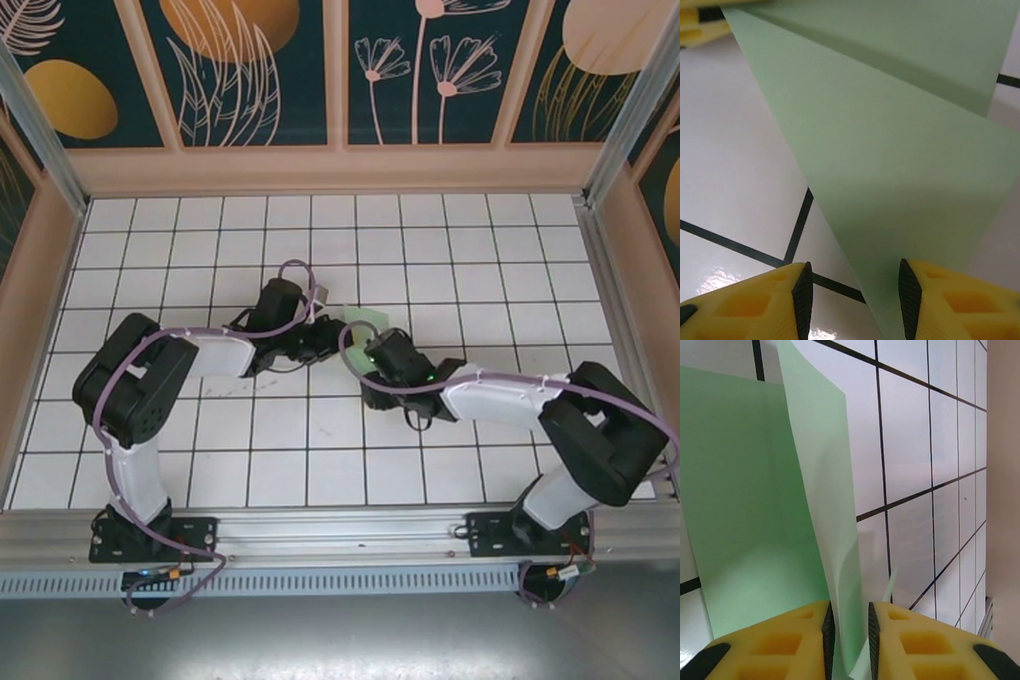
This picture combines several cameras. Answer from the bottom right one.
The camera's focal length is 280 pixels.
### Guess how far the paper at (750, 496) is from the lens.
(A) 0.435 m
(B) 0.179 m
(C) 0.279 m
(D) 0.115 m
D

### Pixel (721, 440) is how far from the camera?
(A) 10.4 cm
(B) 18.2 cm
A

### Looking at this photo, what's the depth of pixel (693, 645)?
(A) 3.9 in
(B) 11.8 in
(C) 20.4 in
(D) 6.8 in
A

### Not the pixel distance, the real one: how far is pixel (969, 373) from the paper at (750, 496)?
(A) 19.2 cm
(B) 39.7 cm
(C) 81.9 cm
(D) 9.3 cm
B

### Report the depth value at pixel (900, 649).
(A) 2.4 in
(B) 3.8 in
A

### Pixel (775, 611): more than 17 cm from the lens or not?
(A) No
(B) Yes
A

